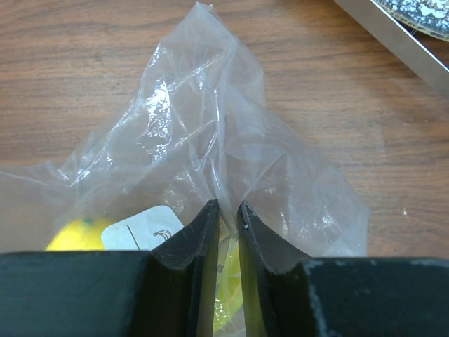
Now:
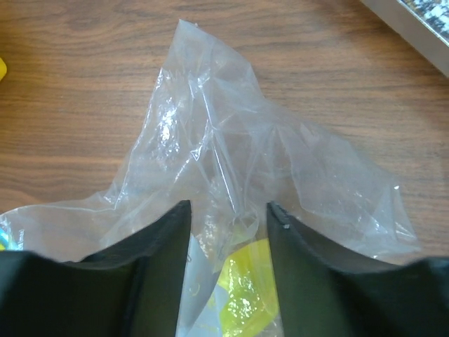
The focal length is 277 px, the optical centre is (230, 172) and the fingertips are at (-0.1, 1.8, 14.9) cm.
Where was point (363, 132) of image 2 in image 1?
[305, 105]
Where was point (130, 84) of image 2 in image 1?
[47, 71]
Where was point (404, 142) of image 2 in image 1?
[346, 112]
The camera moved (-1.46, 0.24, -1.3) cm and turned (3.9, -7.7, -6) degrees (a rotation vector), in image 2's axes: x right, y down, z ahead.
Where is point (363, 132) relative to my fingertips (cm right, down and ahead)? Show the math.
Same point in image 1: (305, 105)
Lens distortion: small
Corrected for the turn = (305, 105) rotated by (-3.9, 7.7, 6) degrees = (351, 132)
Disparity in x = 351 − 363 = -12 px
Pixels from centre = 351 − 230 = 121 px
Depth = (focal length × move right − pixels from centre × move ahead) / disparity = (277 × (-1.46) − 121 × (-1.3)) / (-12) = (-404.42 − (-157.3)) / (-12) = -247.12 / (-12) = 20.6 cm
Right of the camera = (x − centre x) × depth / focal length = (363 − 230) × 20.6 / 277 = 9.9 cm
Down from the camera = (y − centre y) × depth / focal length = (132 − 172) × 20.6 / 277 = -3.0 cm
Offset = (right, down, depth) − fingertips = (9.9, -3.0, 20.6) − (-0.1, 1.8, 14.9) = (10.0, -4.8, 5.7) cm
Would closing now pinch that exact spot? no
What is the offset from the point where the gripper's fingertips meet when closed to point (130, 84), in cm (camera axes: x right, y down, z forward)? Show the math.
Same point in image 1: (47, 71)
Lens distortion: small, but the shift is too small to rely on once the turn is undone
Estimated depth ≈ 24.5 cm
Right of the camera = (x − centre x) × depth / focal length = (130 − 230) × 24.5 / 277 = -8.8 cm
Down from the camera = (y − centre y) × depth / focal length = (84 − 172) × 24.5 / 277 = -7.8 cm
Offset = (right, down, depth) − fingertips = (-8.8, -7.8, 24.5) − (-0.1, 1.8, 14.9) = (-8.7, -9.6, 9.6) cm
Would closing now pinch that exact spot? no
